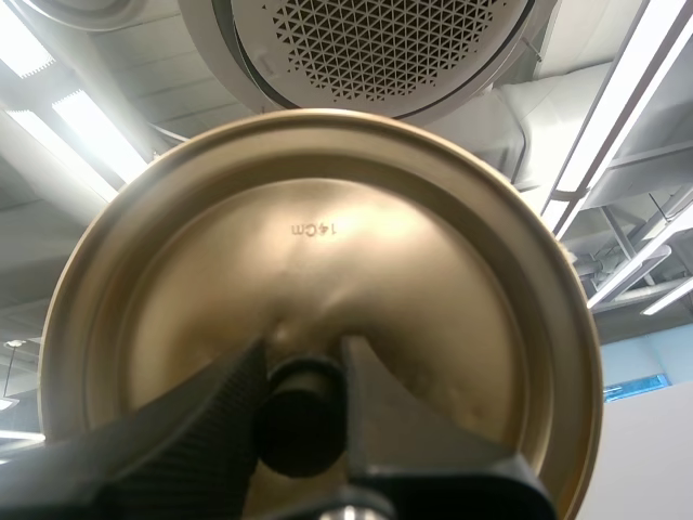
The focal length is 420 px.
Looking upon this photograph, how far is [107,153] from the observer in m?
1.594

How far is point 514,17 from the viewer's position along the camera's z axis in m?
1.016

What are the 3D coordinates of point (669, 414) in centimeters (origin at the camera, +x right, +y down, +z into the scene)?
(35.2, 17.4, 46.5)

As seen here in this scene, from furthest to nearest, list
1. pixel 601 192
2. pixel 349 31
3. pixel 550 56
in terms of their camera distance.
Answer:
1. pixel 601 192
2. pixel 550 56
3. pixel 349 31

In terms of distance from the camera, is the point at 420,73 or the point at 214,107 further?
the point at 214,107

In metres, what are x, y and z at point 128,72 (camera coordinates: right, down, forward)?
(-1.052, -0.870, 1.941)

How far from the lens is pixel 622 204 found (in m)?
3.662

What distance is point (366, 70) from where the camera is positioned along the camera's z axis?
1.100m

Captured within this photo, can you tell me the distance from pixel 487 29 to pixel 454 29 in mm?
86

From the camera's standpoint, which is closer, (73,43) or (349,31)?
(349,31)

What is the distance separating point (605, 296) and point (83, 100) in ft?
15.378

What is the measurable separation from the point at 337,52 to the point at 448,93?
1.488 ft

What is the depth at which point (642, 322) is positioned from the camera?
5.041 meters

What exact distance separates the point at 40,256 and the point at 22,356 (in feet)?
6.365

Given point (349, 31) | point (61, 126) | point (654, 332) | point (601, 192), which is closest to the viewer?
point (349, 31)

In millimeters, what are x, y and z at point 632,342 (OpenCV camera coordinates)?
(3316, 1003, 4962)

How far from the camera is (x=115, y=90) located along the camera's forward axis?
6.194ft

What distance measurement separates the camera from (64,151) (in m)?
1.510

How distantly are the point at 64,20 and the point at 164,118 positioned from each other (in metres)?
0.841

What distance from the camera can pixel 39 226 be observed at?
2.170 meters

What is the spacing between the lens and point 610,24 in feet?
5.920

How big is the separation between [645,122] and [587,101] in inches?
11.00

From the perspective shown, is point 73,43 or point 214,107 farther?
point 214,107
